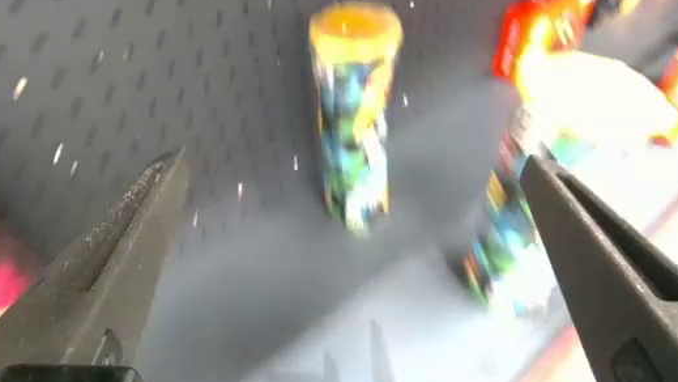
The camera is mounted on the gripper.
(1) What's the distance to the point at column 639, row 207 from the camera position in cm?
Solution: About 48.3 cm.
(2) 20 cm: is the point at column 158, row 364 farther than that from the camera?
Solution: Yes.
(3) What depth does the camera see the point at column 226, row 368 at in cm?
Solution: About 34.3 cm.
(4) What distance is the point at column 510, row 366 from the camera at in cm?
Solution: About 35.1 cm.
